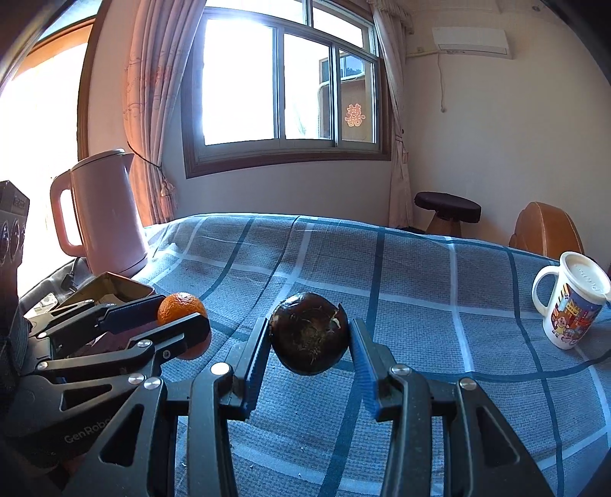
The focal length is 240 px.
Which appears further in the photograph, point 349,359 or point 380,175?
point 380,175

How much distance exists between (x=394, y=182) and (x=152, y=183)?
2029 mm

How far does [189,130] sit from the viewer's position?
893 mm

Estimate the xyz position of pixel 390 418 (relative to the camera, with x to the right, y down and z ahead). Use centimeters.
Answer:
(2.7, 5.1, 6.2)

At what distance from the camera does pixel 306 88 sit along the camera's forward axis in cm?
131.3

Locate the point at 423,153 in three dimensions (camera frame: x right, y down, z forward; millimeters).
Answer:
(1173, -1111, 1988)

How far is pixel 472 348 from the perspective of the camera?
183mm

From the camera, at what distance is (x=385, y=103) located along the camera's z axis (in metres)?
1.74

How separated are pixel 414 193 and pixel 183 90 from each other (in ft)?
7.39

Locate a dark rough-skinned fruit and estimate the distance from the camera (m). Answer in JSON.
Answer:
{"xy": [309, 338], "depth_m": 0.106}

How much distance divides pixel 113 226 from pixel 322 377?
40.1 cm

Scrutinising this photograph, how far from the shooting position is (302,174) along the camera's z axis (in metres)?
1.44

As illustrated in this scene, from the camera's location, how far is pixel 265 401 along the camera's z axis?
15.7cm

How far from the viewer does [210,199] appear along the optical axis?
3.601 ft

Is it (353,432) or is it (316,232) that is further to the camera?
(316,232)

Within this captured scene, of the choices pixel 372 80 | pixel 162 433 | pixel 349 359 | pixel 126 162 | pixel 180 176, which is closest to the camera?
pixel 162 433

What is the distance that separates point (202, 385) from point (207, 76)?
4.633 feet

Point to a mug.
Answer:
(569, 301)

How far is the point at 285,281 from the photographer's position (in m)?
0.29
